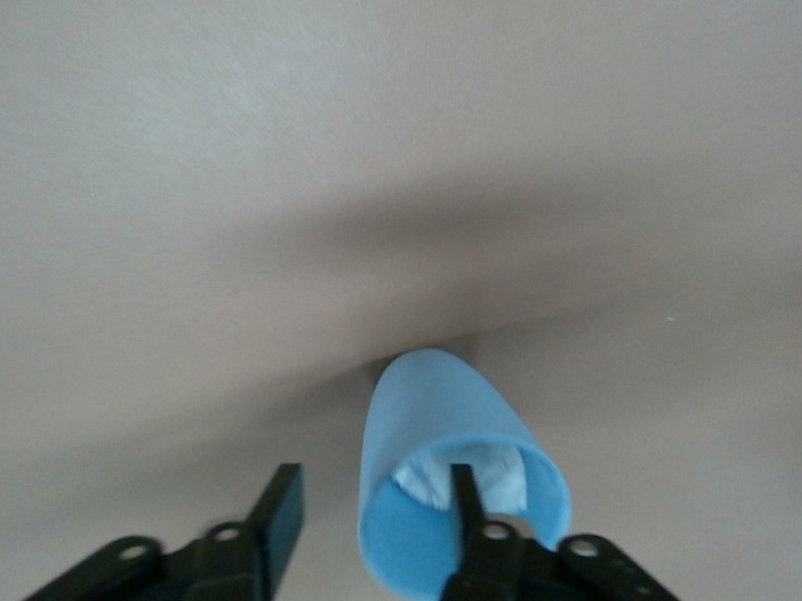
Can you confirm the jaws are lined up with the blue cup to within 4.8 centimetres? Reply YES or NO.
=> YES.
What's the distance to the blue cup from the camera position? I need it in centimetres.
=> Somewhere near 19.0 centimetres.
